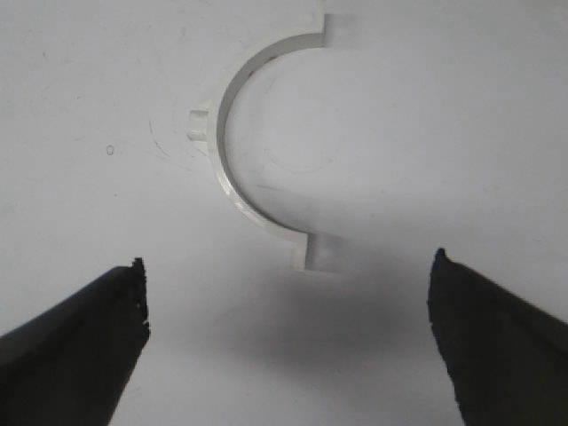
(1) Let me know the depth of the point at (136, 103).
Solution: 27.4cm.
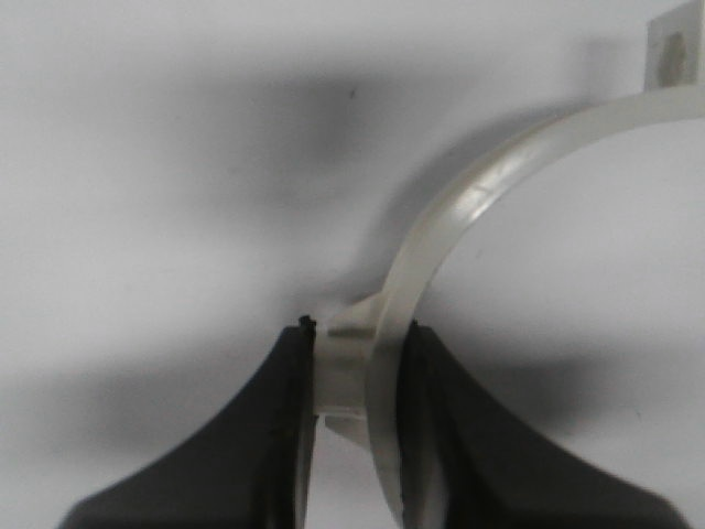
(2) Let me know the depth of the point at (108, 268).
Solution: 13.0cm.
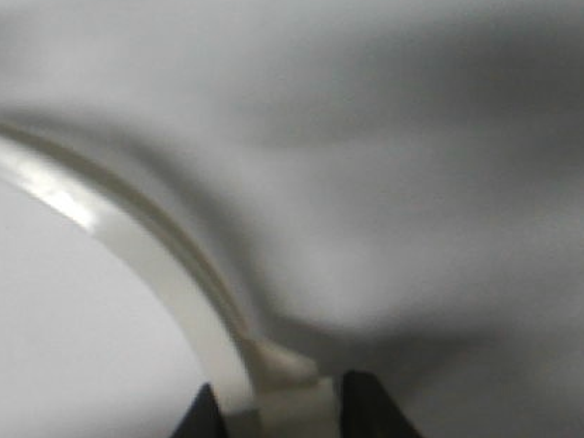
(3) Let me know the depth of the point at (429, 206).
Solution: 12.3cm.
